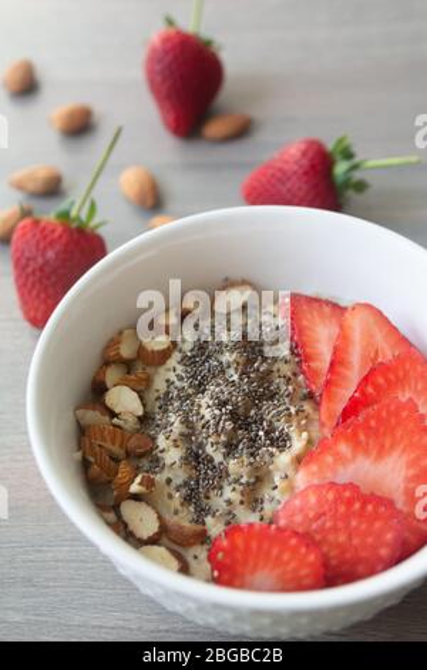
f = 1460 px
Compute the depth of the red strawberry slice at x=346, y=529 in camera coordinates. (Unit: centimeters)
Approx. 42.4 cm
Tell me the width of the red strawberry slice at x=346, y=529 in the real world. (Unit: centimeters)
Approx. 2.8 cm
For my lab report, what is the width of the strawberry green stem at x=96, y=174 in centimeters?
Approx. 0.3 cm
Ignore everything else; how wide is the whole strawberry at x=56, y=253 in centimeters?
Approx. 3.0 cm
